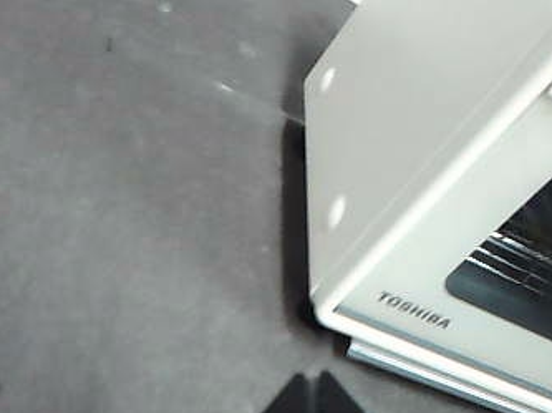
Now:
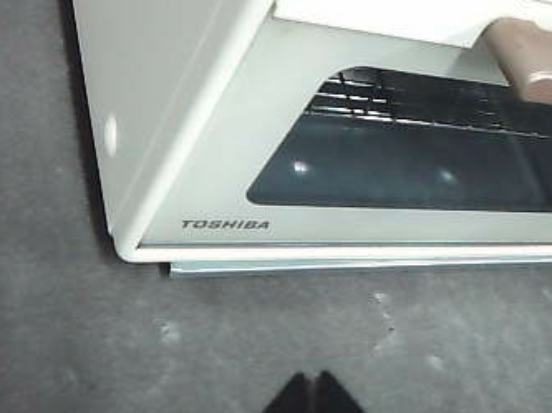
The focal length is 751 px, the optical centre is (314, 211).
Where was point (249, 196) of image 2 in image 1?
[446, 283]
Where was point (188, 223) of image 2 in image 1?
[385, 296]
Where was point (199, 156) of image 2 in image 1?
[429, 222]
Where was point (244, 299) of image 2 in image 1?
[398, 405]
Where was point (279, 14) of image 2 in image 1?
out of view
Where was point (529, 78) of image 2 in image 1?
out of view
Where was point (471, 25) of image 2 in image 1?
out of view
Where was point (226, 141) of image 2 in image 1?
[456, 214]
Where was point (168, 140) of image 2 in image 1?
[409, 200]
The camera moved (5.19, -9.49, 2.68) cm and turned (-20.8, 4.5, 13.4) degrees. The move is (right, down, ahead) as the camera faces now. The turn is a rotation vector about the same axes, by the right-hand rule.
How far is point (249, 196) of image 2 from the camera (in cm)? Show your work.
Match in image 1: (446, 283)
Lens distortion: small
Corrected for the turn = (446, 283) rotated by (20.8, -4.5, -13.4) degrees = (370, -19)
Shift in y = -19 - 196 = -215 px
Pixels from centre = -19 - 211 = -230 px
Depth = (focal length * move down - pixels from centre * move ahead) / shift = (751 * (-9.49) - (-230) * 2.68) / (-215) = (-7126.99 - (-616.4)) / (-215) = -6510.59 / (-215) = 30.3 cm
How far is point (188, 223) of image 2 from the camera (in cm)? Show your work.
Match in image 1: (385, 296)
Lens distortion: small
Corrected for the turn = (385, 296) rotated by (20.8, -4.5, -13.4) degrees = (312, 9)
Shift in y = 9 - 223 = -214 px
Pixels from centre = 9 - 211 = -202 px
Depth = (focal length * move down - pixels from centre * move ahead) / shift = (751 * (-9.49) - (-202) * 2.68) / (-214) = (-7126.99 - (-541.36)) / (-214) = -6585.63 / (-214) = 30.8 cm
